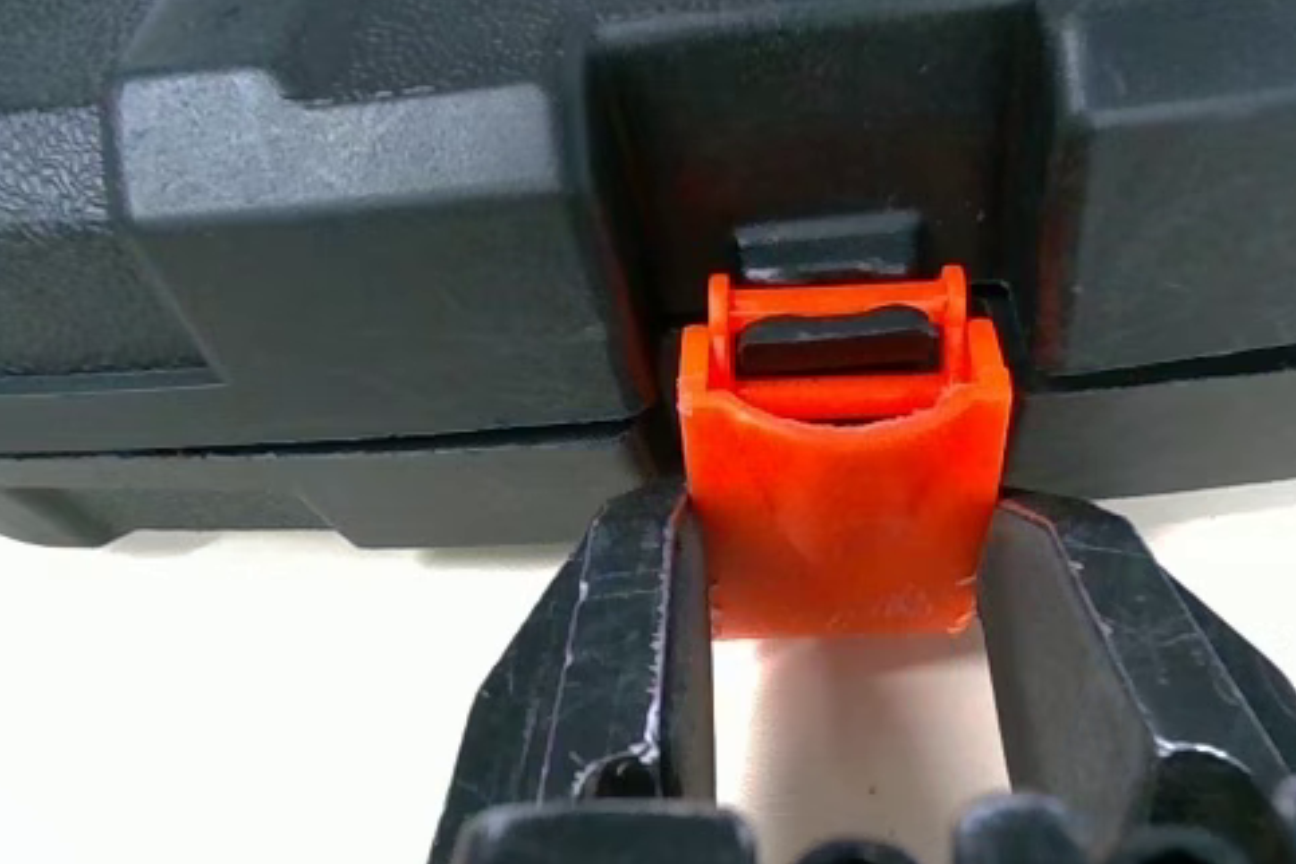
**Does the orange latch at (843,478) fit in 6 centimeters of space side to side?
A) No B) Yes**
B

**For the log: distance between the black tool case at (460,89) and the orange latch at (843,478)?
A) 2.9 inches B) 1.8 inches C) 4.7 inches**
B

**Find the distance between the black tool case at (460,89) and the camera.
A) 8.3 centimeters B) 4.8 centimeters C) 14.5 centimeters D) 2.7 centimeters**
A

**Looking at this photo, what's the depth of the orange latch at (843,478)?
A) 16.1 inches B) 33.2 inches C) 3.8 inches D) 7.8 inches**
C

